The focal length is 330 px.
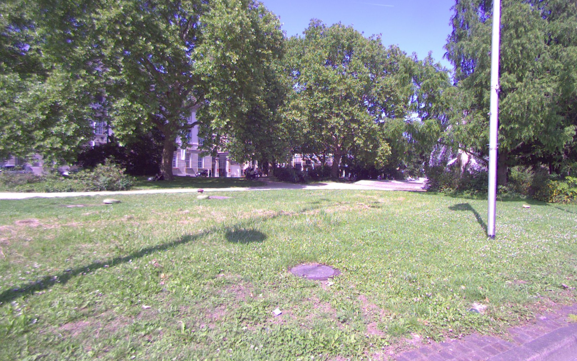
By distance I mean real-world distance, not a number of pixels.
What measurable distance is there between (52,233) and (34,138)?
1818 cm

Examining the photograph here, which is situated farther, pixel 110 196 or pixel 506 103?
pixel 506 103

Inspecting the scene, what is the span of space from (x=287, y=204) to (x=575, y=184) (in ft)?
52.3

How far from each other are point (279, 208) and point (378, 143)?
1298 inches

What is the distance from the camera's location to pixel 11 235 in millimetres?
4571

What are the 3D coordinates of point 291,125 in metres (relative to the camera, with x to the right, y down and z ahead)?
(0.31, -4.62, 28.38)

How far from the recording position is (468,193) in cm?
1911

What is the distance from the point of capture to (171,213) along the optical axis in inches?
265

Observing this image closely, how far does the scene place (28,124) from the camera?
1870 cm

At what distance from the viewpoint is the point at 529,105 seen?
13.5 meters

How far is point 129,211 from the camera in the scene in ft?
22.4

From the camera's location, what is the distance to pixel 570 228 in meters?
7.75

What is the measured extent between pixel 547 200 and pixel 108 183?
925 inches

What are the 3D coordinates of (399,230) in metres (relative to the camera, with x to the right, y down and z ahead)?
(2.29, 0.98, 6.62)

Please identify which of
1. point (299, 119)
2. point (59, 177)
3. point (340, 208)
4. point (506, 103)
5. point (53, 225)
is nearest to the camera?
point (53, 225)

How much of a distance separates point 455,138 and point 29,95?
2393cm

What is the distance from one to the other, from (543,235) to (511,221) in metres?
1.69

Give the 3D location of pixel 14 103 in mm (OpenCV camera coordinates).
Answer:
(-14901, -4032, 18208)

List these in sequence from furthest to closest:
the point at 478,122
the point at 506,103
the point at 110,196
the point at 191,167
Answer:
the point at 191,167, the point at 478,122, the point at 506,103, the point at 110,196

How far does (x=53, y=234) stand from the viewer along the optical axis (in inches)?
182

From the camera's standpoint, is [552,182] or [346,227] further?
[552,182]

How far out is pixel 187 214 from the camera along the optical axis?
6.72 m

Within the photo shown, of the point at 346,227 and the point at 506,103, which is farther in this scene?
the point at 506,103
